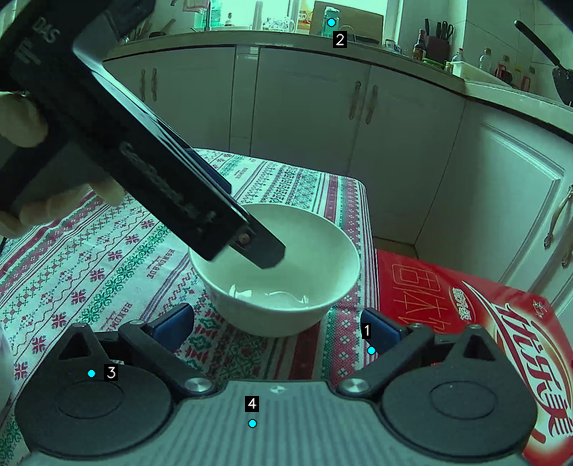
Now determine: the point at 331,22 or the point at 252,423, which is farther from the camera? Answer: the point at 331,22
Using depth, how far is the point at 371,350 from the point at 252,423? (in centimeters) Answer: 15.8 centimetres
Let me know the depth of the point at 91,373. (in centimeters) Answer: 5.0 centimetres
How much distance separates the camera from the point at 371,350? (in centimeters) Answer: 17.5 centimetres
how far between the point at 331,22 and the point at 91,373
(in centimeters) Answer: 127.6 centimetres
